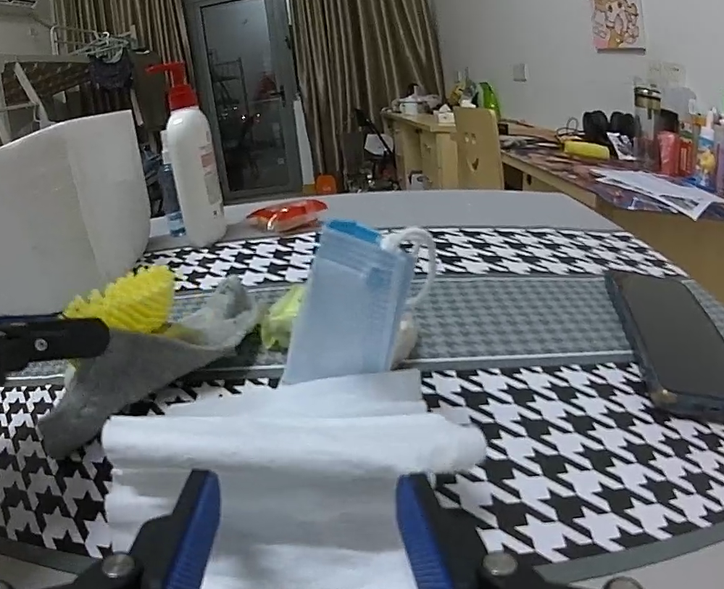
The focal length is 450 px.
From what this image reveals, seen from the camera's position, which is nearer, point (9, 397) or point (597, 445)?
point (597, 445)

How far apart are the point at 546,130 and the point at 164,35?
10.501ft

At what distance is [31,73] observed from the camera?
192.9cm

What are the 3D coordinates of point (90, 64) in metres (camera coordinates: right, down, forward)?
(-1.752, -1.675, 2.329)

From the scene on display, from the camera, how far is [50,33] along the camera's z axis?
2.795m

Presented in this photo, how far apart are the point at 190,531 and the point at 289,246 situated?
1.136 ft

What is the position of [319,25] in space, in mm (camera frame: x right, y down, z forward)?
(-273, -2307, 3266)

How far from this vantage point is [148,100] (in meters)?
3.077

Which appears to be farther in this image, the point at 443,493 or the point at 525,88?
the point at 525,88

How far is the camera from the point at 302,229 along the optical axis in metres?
0.456

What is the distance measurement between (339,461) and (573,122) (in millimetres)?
1668

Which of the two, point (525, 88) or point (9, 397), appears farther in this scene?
point (525, 88)

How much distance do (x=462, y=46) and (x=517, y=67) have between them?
1.012 meters

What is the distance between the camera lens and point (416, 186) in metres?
2.614

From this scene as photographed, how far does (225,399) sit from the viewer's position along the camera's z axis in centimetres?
18.1

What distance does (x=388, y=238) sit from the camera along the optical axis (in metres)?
0.159

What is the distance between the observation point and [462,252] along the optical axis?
0.378 meters

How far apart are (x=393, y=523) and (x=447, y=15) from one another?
368.2cm

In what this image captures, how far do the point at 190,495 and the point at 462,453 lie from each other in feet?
0.266

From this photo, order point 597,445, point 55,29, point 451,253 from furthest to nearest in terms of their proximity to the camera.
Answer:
point 55,29 > point 451,253 > point 597,445

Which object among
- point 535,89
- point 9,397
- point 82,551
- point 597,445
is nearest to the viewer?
point 82,551

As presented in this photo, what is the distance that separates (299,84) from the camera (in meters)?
3.529

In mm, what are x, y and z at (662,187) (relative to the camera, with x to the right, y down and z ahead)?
(587, -231, 707)
